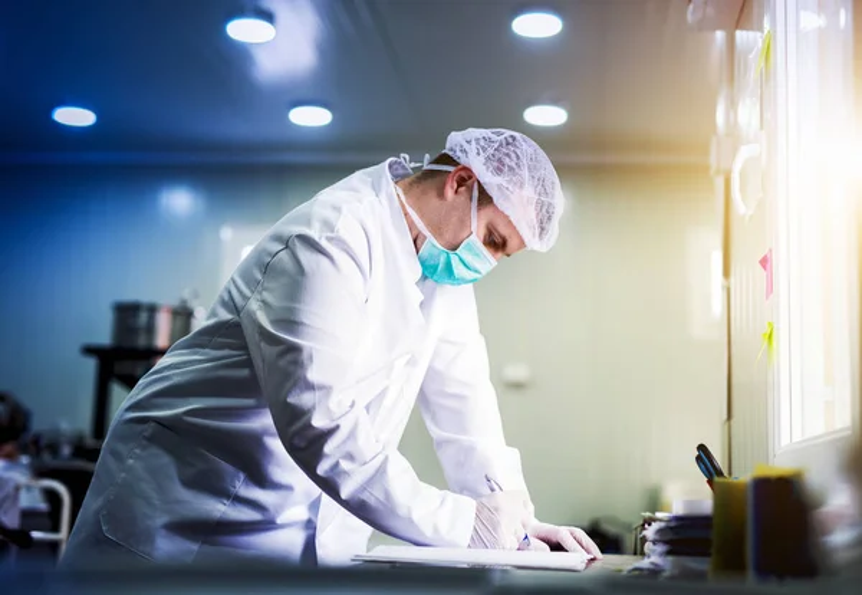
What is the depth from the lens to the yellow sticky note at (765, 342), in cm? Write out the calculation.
Opposite edges: (773, 322), (767, 359)
True span across the view: about 6.3 cm
Span in pixels = sqrt((773 - 767)^2 + (359 - 322)^2) = 37 px
Focal length: about 970 px
Distance from the camera = focal length * true span / span in pixels = 970 * 6.3 / 37 = 165.2 cm
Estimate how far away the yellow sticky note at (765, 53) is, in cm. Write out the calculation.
Opposite edges: (769, 29), (763, 71)
True span across the view: about 7.3 cm
Span in pixels = sqrt((769 - 763)^2 + (71 - 29)^2) = 42 px
Distance from the camera = focal length * true span / span in pixels = 970 * 7.3 / 42 = 168.6 cm
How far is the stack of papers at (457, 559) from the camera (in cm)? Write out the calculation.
Opposite edges: (356, 555), (588, 564)
True span across the view: about 25.6 cm
Span in pixels = sqrt((588 - 356)^2 + (564 - 555)^2) = 232 px
Distance from the camera = focal length * true span / span in pixels = 970 * 25.6 / 232 = 107.0 cm
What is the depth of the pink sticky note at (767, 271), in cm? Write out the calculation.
Opposite edges: (766, 251), (768, 299)
True span across the view: about 8.2 cm
Span in pixels = sqrt((768 - 766)^2 + (299 - 251)^2) = 48 px
Distance from the camera = focal length * true span / span in pixels = 970 * 8.2 / 48 = 165.7 cm
